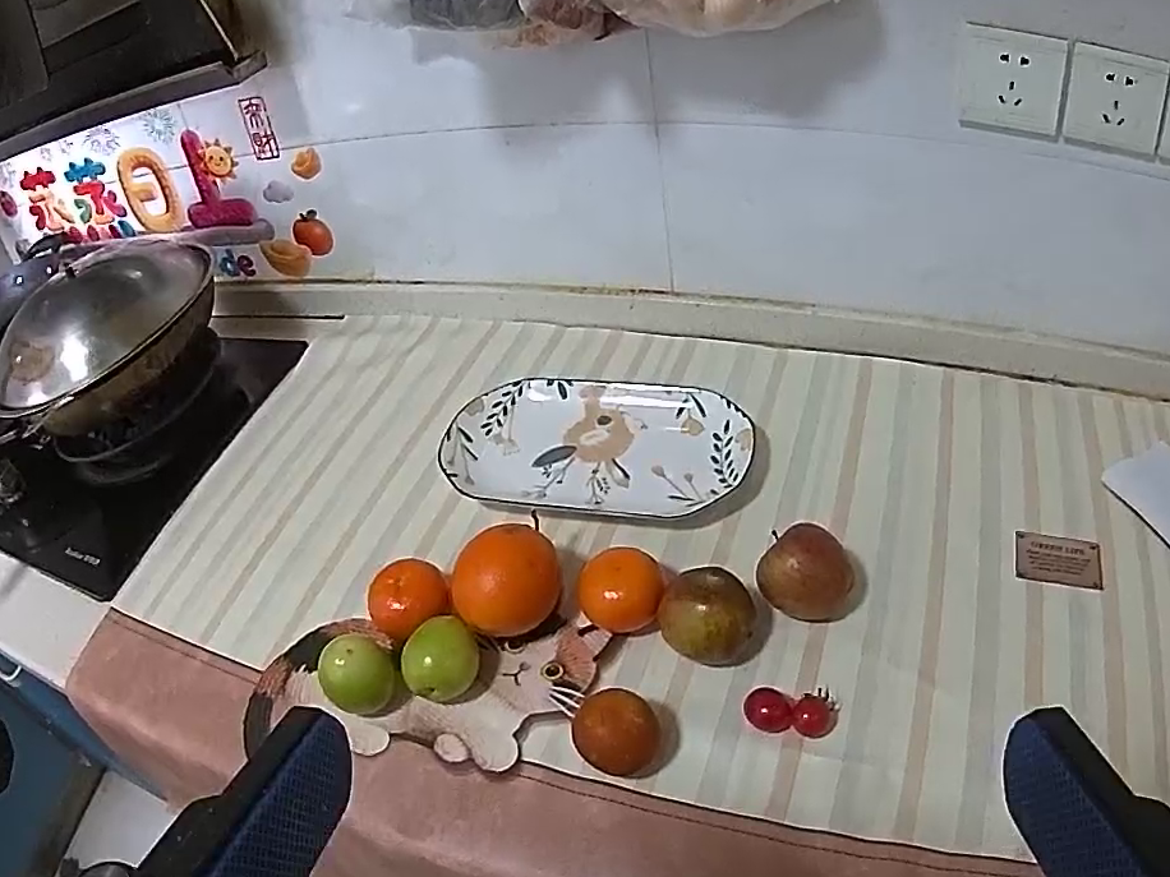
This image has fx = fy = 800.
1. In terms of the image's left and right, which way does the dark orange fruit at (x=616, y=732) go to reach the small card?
Right.
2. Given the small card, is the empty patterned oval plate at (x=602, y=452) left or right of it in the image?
Left.
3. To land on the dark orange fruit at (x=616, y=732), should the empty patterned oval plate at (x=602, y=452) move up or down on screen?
Down.
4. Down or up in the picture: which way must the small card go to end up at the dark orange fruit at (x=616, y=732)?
Down.
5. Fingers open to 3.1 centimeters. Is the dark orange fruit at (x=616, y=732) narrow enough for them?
No.
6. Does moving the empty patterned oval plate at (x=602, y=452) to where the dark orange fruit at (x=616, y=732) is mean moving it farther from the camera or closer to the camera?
Closer.
